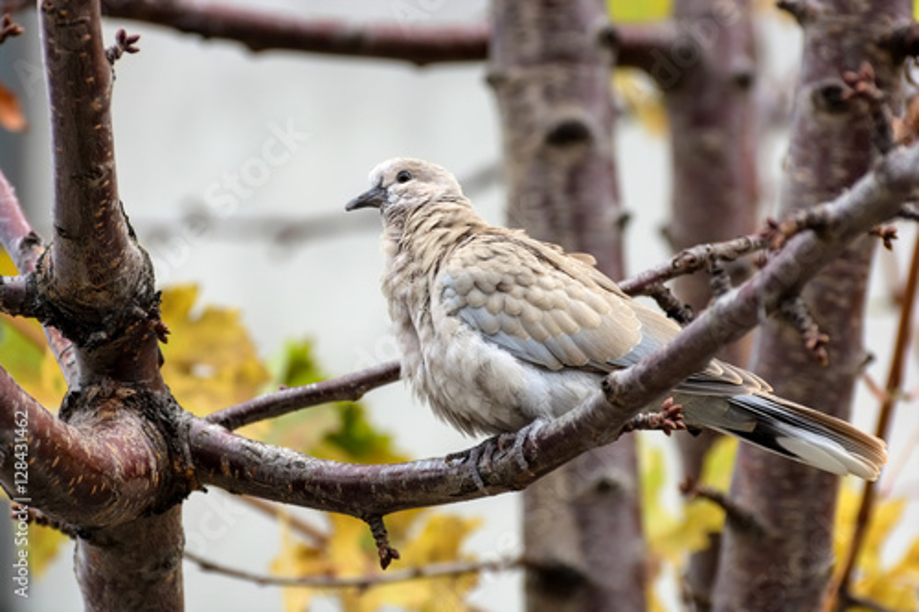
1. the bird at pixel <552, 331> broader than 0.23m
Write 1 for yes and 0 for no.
0
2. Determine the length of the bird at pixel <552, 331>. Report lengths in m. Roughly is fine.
0.29m.
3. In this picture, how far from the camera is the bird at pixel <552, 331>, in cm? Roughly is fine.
84cm.
